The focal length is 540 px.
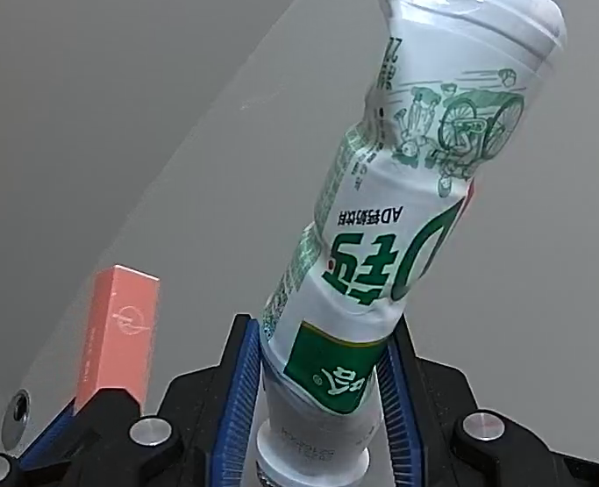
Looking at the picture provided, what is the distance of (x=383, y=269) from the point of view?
10.1 cm

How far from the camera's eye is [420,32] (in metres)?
0.086

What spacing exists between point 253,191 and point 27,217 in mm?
205

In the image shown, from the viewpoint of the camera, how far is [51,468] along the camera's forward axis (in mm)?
76

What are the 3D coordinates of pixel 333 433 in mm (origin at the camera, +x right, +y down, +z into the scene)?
(8, 47, 126)

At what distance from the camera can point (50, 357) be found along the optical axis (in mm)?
475

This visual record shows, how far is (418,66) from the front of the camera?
8.8 cm

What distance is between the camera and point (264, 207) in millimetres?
416

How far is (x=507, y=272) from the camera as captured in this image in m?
0.254

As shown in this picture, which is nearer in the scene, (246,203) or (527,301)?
(527,301)

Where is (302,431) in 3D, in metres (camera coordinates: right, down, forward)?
(0.000, 0.047, 0.128)

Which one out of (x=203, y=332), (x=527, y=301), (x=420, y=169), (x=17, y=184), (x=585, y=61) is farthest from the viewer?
(x=17, y=184)

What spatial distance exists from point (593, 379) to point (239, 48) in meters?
0.432

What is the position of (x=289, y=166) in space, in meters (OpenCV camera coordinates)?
(-0.008, -0.061, 0.422)

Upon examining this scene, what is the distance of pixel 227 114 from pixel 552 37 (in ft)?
1.499

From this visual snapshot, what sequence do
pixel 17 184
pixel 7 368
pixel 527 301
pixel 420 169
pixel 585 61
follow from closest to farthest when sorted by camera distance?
1. pixel 420 169
2. pixel 527 301
3. pixel 585 61
4. pixel 17 184
5. pixel 7 368

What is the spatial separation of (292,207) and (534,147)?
18.1 cm

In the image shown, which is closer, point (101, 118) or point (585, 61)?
point (585, 61)

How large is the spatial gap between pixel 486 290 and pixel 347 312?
173mm

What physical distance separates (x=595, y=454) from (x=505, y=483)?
155 millimetres

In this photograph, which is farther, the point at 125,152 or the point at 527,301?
the point at 125,152

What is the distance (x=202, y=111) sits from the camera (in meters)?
0.501

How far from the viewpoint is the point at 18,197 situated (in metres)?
0.427
